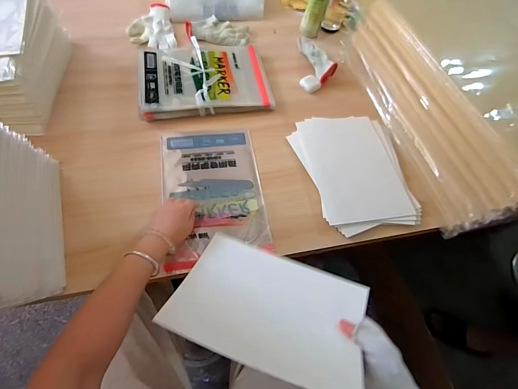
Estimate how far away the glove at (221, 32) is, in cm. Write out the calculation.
Opposite edges: (185, 24), (249, 37)
Physical span: about 19.6 cm
Apparent span = sqrt((249 - 185)^2 + (37 - 24)^2) = 65 px
Focal length: about 290 px
Distance = focal length * physical span / apparent span = 290 * 19.6 / 65 = 87.4 cm
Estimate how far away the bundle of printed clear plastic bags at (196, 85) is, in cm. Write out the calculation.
Opposite edges: (138, 87), (266, 75)
Physical span: about 33.4 cm
Apparent span = sqrt((266 - 138)^2 + (87 - 75)^2) = 129 px
Distance = focal length * physical span / apparent span = 290 * 33.4 / 129 = 75.1 cm
